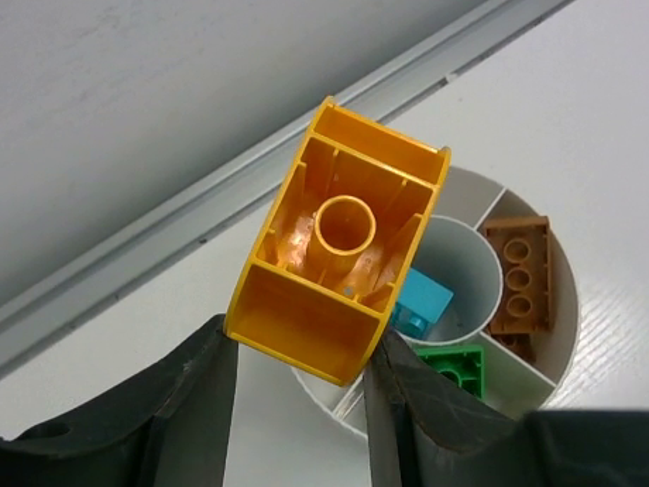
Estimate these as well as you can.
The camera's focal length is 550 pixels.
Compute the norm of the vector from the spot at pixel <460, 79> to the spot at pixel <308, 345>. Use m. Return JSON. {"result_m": 0.353}
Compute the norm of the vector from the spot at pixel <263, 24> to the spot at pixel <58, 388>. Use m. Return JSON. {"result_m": 0.277}
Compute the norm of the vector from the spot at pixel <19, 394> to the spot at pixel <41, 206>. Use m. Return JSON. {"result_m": 0.126}
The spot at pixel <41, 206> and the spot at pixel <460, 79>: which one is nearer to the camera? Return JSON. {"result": "spot at pixel <41, 206>"}
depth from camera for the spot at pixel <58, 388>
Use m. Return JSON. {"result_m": 0.352}
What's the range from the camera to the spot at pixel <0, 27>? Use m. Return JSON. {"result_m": 0.271}
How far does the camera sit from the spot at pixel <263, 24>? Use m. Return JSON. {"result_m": 0.377}
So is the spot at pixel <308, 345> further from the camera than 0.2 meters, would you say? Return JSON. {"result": false}
